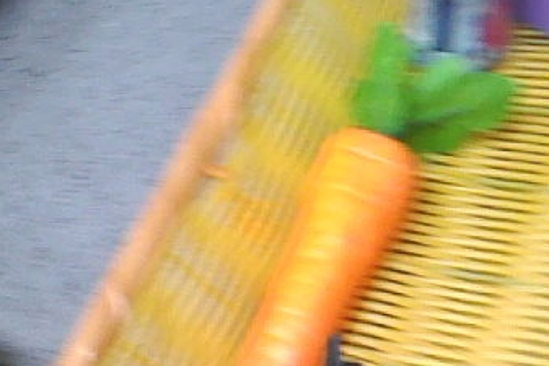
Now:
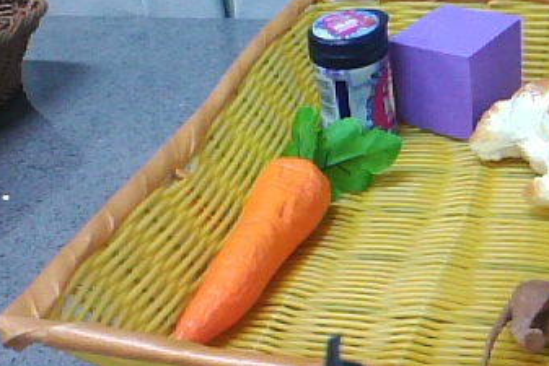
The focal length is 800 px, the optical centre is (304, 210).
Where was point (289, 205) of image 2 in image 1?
[358, 223]
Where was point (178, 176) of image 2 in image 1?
[212, 176]
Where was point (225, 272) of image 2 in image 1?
[274, 348]
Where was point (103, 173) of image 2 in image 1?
[116, 85]
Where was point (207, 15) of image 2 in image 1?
out of view
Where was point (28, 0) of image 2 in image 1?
out of view
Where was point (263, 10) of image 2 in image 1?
out of view
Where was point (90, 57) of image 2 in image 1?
out of view
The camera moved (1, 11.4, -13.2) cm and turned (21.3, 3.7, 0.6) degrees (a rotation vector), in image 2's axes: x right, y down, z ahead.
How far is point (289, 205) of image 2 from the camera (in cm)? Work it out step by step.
Same point in image 1: (358, 223)
Lens distortion: small
With the camera's turn undone = (358, 223) rotated by (-21.3, -3.7, -0.6) degrees = (310, 536)
Parallax in y = 536 - 205 = 331 px
Pixels from centre = 536 - 210 = 326 px
Depth = (focal length × move down - pixels from centre × move ahead) / parallax = (800 × 11.4 - 326 × (-13.2)) / 331 = (9120 - (-4303.2)) / 331 = 13423.2 / 331 = 40.6 cm
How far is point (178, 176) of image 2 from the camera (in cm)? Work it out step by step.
Same point in image 1: (212, 176)
Lens distortion: small
With the camera's turn undone = (212, 176) rotated by (-21.3, -3.7, -0.6) degrees = (153, 486)
Parallax in y = 486 - 176 = 310 px
Pixels from centre = 486 - 210 = 276 px
Depth = (focal length × move down - pixels from centre × move ahead) / parallax = (800 × 11.4 - 276 × (-13.2)) / 310 = (9120 - (-3643.2)) / 310 = 12763.2 / 310 = 41.2 cm
